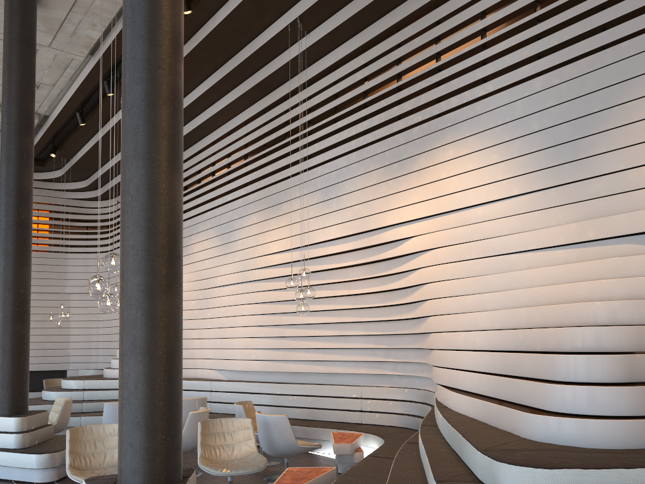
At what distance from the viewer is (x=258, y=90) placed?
9.04 meters

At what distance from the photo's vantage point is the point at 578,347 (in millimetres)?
3845

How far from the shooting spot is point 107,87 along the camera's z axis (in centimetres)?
980

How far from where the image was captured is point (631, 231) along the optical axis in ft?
14.8

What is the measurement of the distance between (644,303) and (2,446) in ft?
21.8

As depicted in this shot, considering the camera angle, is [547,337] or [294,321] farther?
[294,321]

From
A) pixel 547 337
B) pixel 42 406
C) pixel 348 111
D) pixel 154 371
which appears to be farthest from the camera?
pixel 42 406

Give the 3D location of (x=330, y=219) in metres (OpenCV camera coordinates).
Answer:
(0.11, -0.29, 7.60)

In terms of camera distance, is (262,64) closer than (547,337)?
No

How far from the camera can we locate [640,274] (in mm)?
4305

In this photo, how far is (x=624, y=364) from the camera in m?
3.45

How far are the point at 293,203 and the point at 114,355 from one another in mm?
8623

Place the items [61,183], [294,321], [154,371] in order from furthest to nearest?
[61,183], [294,321], [154,371]

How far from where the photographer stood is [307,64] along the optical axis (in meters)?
8.26

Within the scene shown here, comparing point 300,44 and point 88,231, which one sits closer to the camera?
point 300,44

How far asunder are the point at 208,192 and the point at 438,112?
5559 mm

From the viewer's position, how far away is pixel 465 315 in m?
5.49

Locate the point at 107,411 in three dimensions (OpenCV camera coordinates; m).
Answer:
(-2.89, 2.27, 7.42)

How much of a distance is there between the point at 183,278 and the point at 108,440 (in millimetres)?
5741

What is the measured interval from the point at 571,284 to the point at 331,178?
3.81 meters

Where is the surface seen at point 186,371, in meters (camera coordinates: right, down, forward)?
(-2.48, 2.35, 10.17)

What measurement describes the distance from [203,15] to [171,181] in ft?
17.4

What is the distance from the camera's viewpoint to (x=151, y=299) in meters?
3.30
